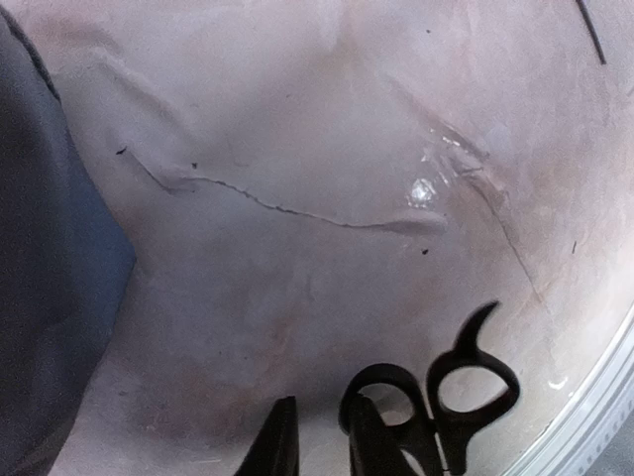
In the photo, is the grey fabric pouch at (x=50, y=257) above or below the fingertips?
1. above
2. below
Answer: 1
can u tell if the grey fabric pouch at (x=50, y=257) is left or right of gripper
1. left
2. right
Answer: 1
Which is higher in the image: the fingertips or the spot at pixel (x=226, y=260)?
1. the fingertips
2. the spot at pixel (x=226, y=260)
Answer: 2
